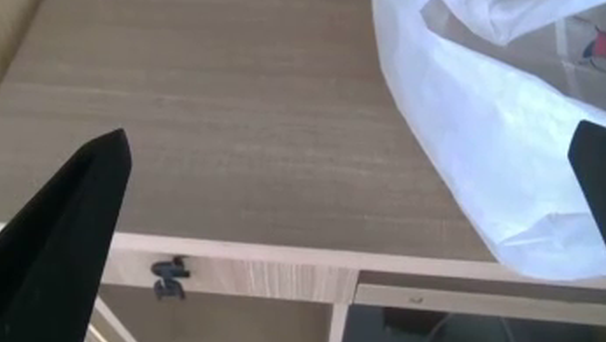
(1) Say whether the spot at pixel x=170, y=220 sits closer to the lens than the spot at pixel x=267, y=51 does.
(1) No (2) Yes
Solution: 2
(2) How far does the spot at pixel x=130, y=214 lie from the point of view of this shot?
(1) 2.693 meters (2) 1.436 meters (3) 0.409 meters (4) 0.766 meters
Solution: 3
(3) what depth is the spot at pixel x=268, y=132 at
(1) 1.475 meters (2) 0.672 meters (3) 0.996 meters (4) 0.453 meters
Solution: 4
(4) Could you tell me how far apart the spot at pixel x=130, y=214 and the spot at pixel x=170, y=220 really are?
Solution: 0.029 meters
(5) depth of the spot at pixel x=540, y=7
(1) 0.315 meters (2) 0.454 meters
Solution: 2
(6) From the camera, how far is the spot at pixel x=524, y=48?
(1) 0.909 meters (2) 1.648 meters (3) 0.502 meters (4) 0.277 meters
Solution: 3
(7) Estimate how far the spot at pixel x=268, y=132 lies from the spot at pixel x=540, y=7 in the physical scene.
(1) 0.069 meters (2) 0.127 meters (3) 0.037 meters (4) 0.233 meters
Solution: 4
(8) Please tell me the depth of the spot at pixel x=211, y=272 as seen from the camera.
(1) 0.476 meters (2) 0.259 meters
Solution: 1
